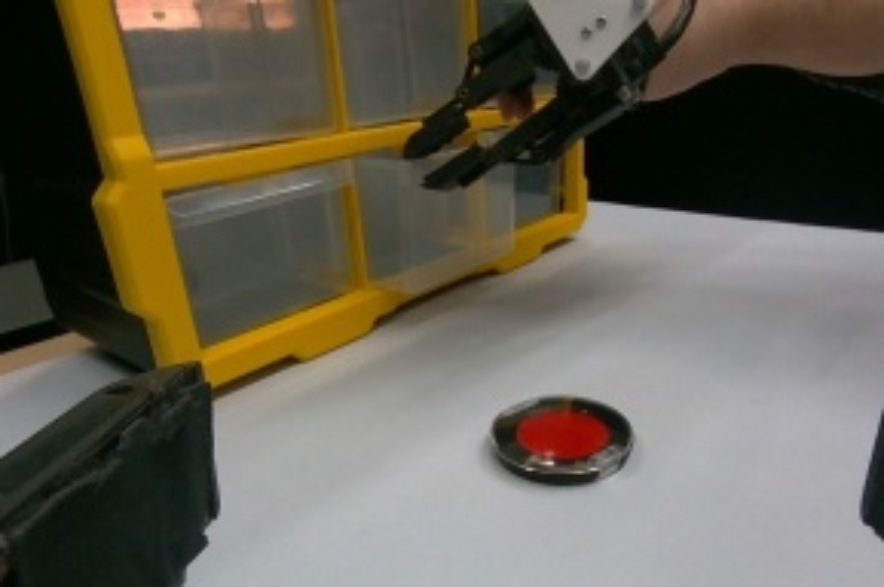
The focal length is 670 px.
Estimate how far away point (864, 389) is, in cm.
32.8
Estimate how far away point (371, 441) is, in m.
0.307
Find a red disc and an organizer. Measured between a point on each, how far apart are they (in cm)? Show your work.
Red disc: at (561, 435), depth ≈ 28.8 cm
Organizer: at (276, 233), depth ≈ 36.7 cm
Difference across the image ≈ 18.0 cm
Depth difference = 36.7 − 28.8 = 7.9 cm
Distance = √(difference across the image² + depth difference²) = √(18.0² + 7.9²) = 19.7 cm
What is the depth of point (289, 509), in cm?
26.4
